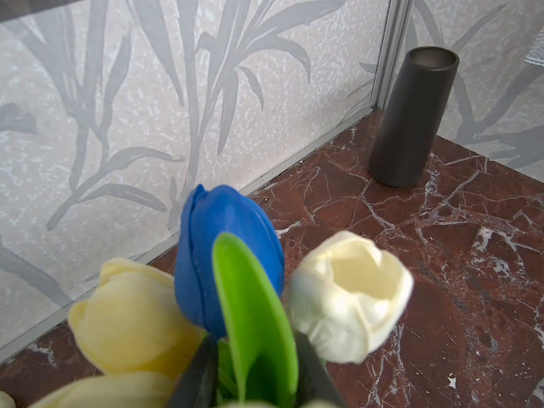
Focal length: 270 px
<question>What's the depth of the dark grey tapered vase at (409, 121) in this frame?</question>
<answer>~431 mm</answer>
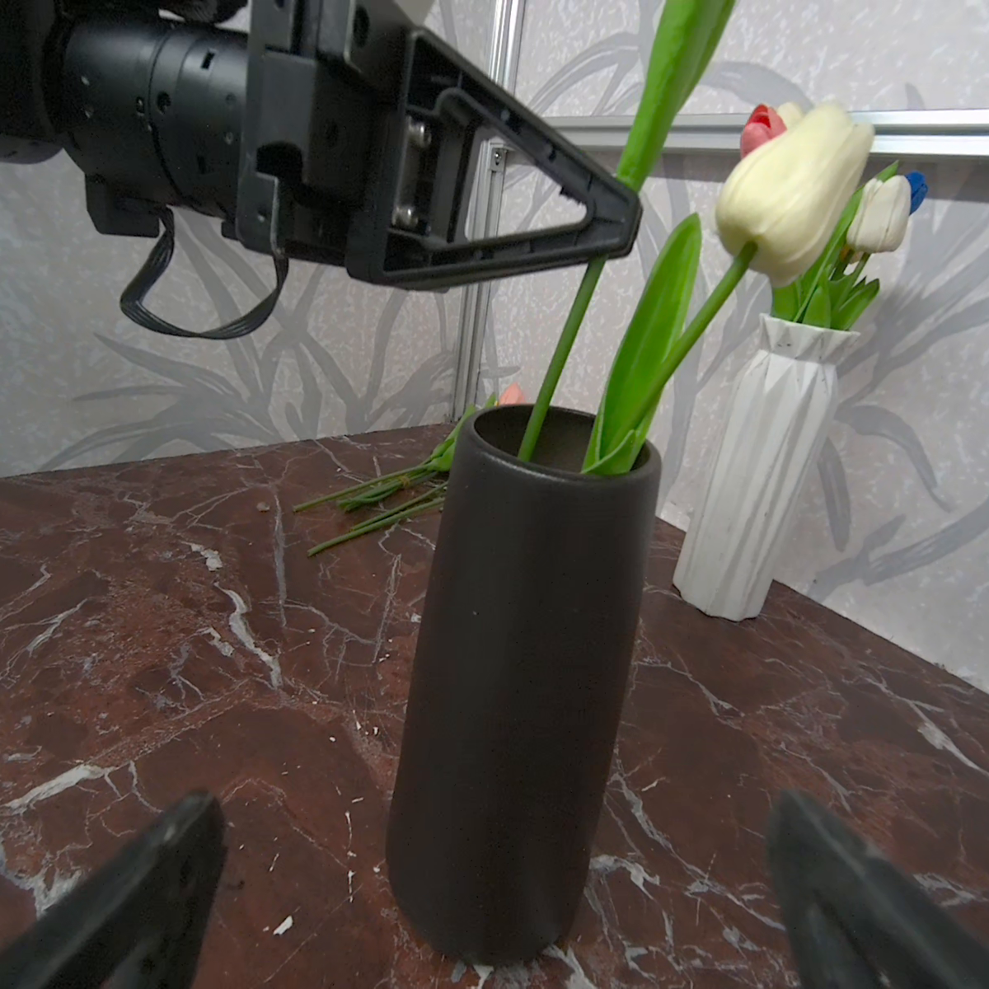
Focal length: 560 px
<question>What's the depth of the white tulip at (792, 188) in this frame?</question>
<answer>~147 mm</answer>
